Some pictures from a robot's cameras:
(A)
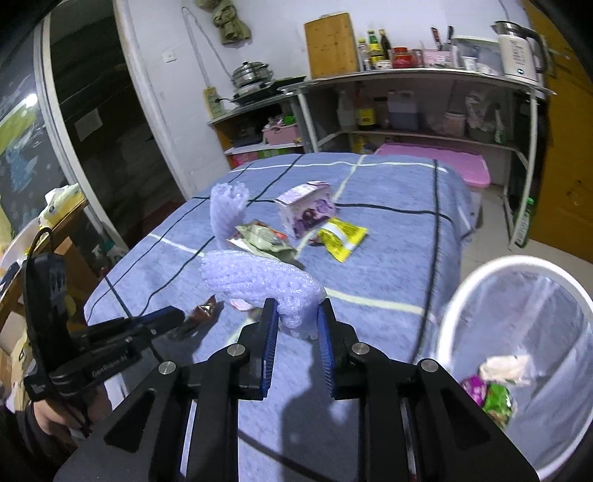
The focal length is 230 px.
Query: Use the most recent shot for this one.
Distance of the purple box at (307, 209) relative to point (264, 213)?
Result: 11.7 cm
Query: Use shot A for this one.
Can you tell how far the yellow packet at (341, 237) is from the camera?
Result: 25.1 cm
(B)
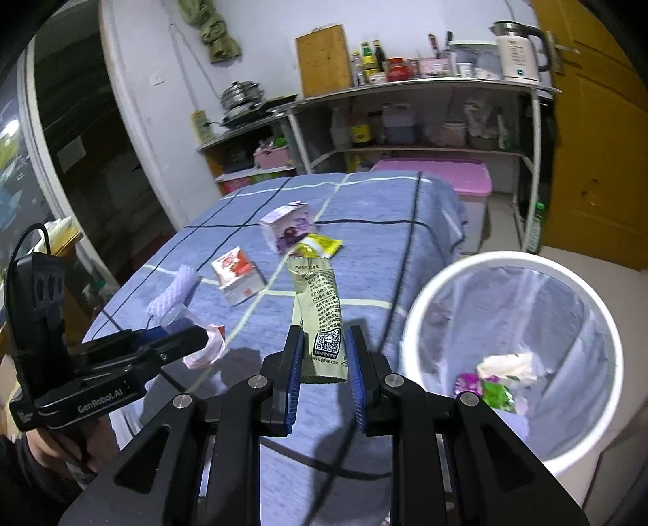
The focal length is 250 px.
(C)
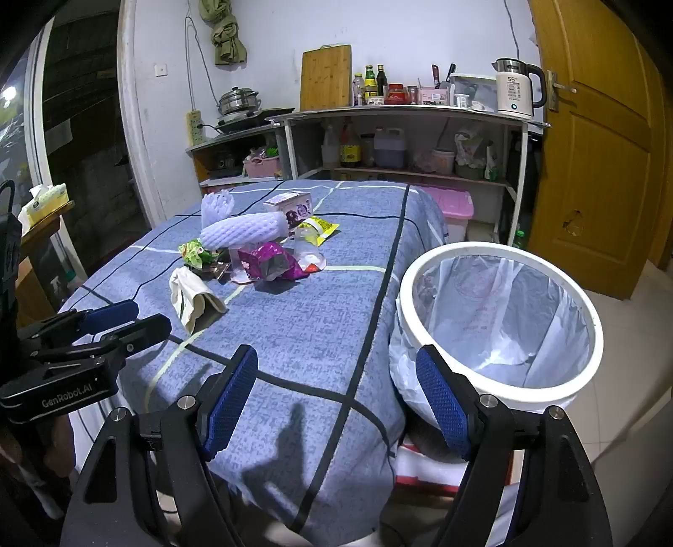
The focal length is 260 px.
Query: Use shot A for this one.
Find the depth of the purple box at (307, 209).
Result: 28.9 cm
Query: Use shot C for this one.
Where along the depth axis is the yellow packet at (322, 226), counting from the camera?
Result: 35.9 cm
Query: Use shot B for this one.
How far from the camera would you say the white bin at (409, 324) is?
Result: 21.0 cm
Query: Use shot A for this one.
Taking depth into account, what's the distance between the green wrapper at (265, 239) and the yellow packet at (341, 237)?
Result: 8.4 cm
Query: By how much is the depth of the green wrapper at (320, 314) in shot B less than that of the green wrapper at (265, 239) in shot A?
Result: 11.4 cm
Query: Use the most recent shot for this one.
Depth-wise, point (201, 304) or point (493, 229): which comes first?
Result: point (201, 304)
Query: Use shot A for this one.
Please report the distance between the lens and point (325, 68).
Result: 100.7 cm
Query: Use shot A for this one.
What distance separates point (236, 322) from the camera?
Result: 22.4 cm
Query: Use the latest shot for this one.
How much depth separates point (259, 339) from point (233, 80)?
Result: 112.5 cm
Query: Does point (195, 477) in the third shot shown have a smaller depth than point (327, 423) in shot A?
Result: yes
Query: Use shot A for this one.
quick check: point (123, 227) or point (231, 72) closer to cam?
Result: point (231, 72)
